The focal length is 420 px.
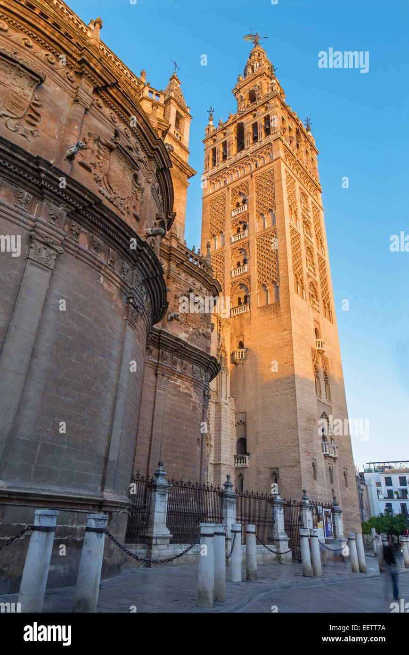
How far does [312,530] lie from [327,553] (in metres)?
8.77

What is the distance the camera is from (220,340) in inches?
1218

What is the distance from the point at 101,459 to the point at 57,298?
3715 mm

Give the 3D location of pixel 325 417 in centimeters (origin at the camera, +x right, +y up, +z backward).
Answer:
(865, -646, -3031)

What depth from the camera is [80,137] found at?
11.2 metres

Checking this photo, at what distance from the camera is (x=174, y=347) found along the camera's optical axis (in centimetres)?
1802

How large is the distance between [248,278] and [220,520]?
21.8m

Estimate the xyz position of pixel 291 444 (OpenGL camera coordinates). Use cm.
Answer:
(528, -709, -2573)

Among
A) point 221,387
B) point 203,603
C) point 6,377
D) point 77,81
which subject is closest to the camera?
point 203,603

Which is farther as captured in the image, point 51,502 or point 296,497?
point 296,497

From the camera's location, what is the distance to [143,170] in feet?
45.5

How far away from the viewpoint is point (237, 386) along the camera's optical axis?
3038cm

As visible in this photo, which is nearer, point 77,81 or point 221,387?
point 77,81

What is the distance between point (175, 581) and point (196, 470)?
869cm

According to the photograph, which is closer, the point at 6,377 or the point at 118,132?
the point at 6,377

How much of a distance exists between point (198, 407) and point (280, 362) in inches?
437

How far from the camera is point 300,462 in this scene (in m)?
25.0

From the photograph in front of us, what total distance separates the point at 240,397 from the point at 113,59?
21.4m

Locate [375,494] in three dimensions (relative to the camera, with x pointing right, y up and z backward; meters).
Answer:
(29.65, -28.92, -73.50)

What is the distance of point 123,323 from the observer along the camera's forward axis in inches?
449

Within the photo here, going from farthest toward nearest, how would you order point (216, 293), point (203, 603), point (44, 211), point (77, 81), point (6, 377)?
point (216, 293), point (77, 81), point (44, 211), point (6, 377), point (203, 603)

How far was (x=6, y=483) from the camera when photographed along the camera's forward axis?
7.29 metres

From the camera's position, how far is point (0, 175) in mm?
8797
